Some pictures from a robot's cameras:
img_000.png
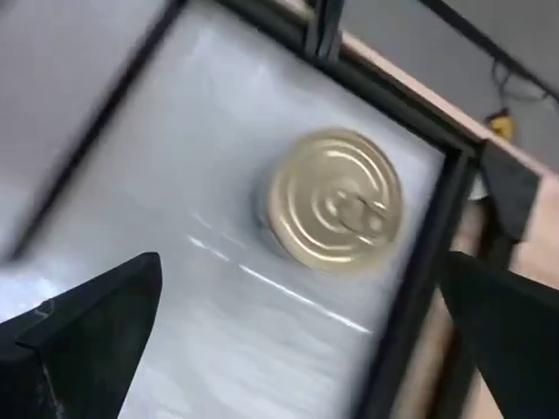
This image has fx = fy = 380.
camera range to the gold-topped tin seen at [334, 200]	21.8 cm
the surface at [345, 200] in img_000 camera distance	22.0 cm
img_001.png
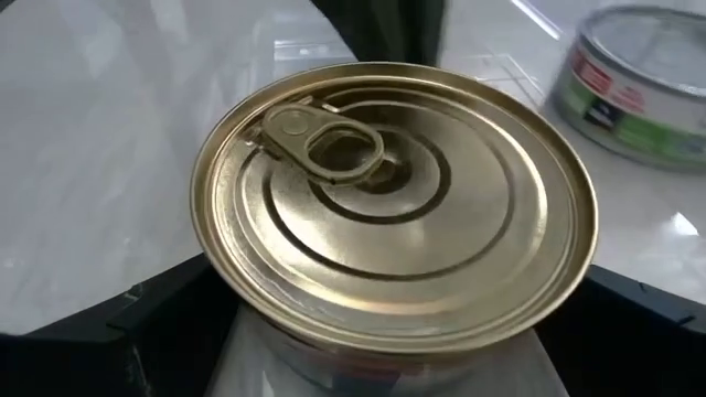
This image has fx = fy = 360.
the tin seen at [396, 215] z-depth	7.9 cm
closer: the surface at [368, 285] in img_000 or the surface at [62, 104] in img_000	The surface at [62, 104] in img_000
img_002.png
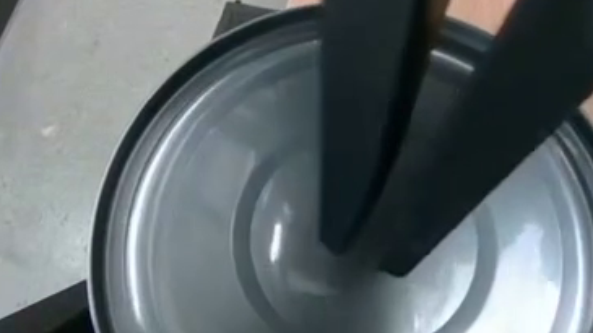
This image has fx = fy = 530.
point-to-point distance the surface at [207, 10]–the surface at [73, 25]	35.2 cm
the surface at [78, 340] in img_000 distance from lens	6.6 cm
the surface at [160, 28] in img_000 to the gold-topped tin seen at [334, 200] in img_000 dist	15.8 cm
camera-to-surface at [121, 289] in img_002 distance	8.3 cm
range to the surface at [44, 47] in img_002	135.2 cm
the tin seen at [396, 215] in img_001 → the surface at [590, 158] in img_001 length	11.4 cm
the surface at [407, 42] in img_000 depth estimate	134.9 cm
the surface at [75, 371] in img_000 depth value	6.5 cm
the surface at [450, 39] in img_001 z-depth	22.1 cm
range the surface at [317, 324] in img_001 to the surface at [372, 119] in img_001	5.5 cm
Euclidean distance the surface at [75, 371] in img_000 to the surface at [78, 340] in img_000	0.5 cm
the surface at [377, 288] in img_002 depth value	8.3 cm
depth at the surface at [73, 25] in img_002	136.2 cm
